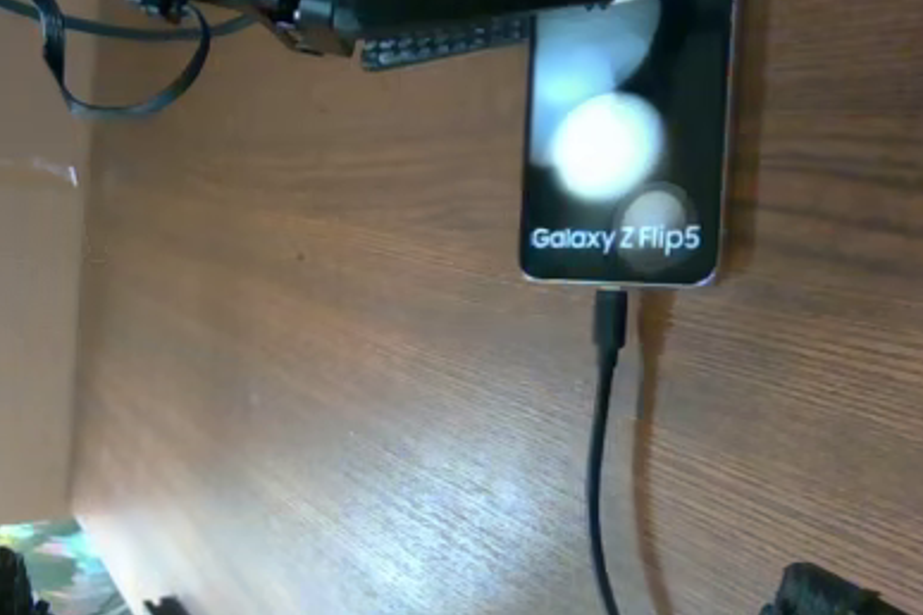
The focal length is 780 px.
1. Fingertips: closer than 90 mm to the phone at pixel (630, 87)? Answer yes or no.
no
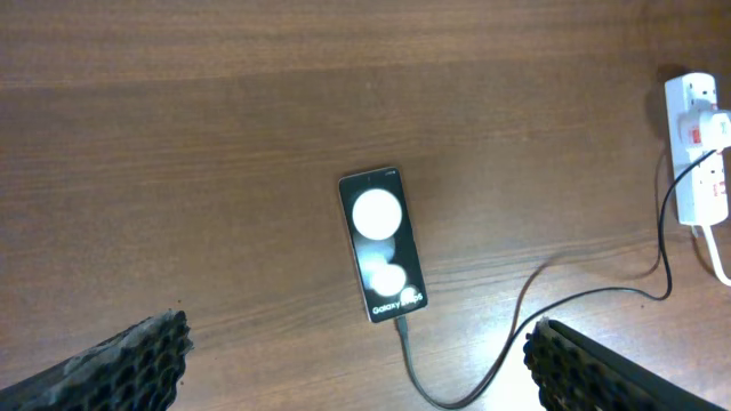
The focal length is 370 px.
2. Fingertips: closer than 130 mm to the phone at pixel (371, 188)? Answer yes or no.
no
